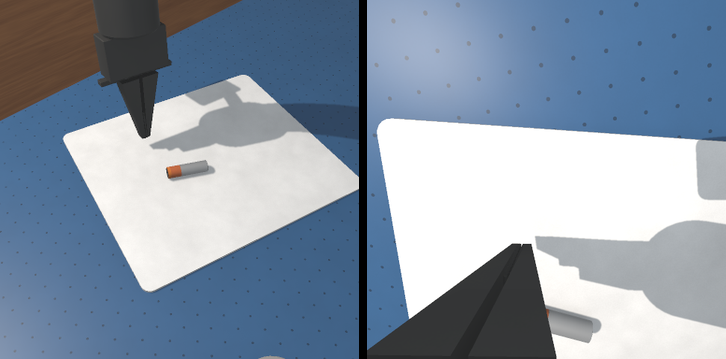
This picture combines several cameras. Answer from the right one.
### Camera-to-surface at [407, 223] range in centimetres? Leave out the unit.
16.4

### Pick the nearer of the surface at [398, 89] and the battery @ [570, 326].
surface at [398, 89]

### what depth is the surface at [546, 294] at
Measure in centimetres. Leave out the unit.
17.2

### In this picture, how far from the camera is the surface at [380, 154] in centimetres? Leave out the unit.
15.4

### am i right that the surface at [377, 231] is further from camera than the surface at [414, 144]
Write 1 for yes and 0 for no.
1

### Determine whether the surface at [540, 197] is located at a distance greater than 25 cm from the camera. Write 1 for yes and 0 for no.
0

